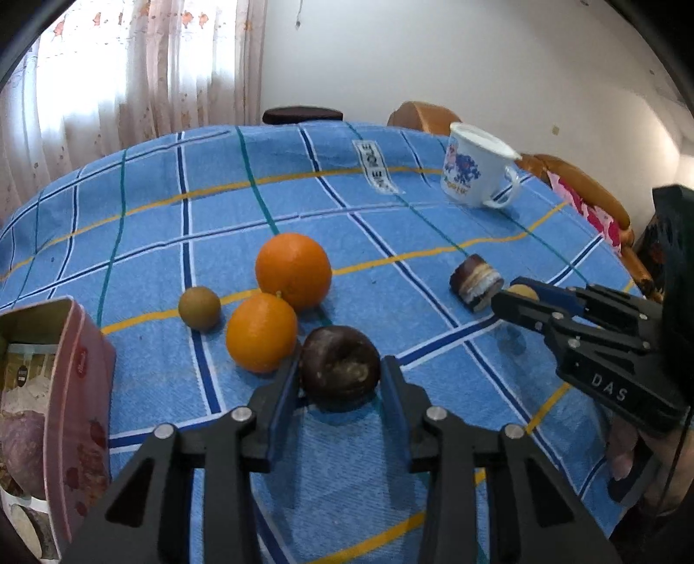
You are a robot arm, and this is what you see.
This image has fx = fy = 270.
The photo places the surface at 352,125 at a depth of 31.5 centimeters.
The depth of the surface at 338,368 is 11.1 centimeters.
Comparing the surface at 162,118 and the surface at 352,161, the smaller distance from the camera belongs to the surface at 352,161.
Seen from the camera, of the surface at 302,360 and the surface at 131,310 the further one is the surface at 131,310.
